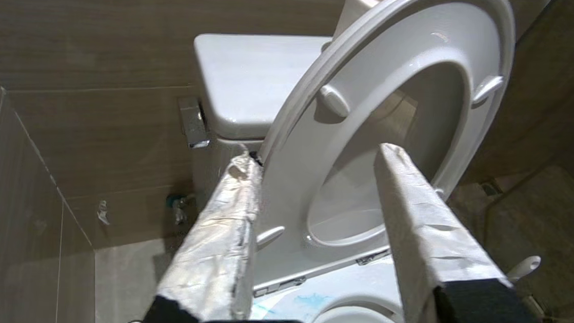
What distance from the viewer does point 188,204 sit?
2.919 ft

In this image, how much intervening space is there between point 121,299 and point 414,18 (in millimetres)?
999

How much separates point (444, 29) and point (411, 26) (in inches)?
1.58

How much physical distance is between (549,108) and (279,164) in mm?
1063

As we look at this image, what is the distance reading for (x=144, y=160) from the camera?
760 mm

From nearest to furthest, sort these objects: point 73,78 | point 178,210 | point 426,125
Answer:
point 426,125
point 73,78
point 178,210

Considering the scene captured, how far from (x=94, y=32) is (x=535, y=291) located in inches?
42.21

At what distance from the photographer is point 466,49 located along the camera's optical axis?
35.2 centimetres

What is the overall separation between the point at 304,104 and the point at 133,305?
86.9 centimetres

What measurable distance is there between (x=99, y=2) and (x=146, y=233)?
27.65 inches

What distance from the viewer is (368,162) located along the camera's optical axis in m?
0.485

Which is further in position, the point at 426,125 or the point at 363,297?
the point at 363,297

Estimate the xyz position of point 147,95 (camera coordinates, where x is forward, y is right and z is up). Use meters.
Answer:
(0.629, -0.262, 0.123)

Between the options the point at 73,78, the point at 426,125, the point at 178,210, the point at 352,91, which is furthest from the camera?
the point at 178,210

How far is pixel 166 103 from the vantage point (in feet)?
2.152

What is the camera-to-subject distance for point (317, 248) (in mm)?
550

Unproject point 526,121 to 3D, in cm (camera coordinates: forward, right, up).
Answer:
(106.4, 77.0, 12.9)

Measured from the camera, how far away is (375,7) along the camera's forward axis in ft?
0.957

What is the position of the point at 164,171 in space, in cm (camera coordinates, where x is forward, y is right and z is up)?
(81.0, -29.9, -2.5)

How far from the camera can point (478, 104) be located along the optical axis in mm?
419

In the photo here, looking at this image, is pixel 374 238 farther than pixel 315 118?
Yes

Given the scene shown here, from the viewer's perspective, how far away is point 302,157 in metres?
0.385
